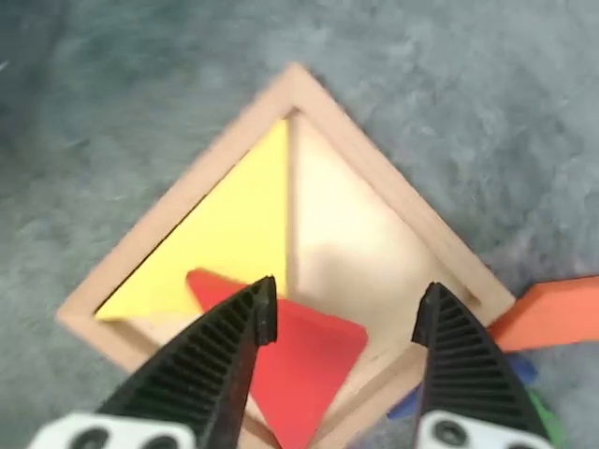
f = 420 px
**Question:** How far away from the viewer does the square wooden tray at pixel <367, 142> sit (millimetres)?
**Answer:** 144

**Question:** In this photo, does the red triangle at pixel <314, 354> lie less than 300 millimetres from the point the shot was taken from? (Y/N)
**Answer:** Y

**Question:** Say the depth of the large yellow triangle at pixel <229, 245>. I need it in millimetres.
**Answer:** 152

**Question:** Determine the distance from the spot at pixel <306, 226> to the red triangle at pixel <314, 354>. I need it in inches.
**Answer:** 2.0

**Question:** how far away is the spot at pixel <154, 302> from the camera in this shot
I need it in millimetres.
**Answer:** 157

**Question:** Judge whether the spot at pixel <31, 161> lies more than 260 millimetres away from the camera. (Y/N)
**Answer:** N

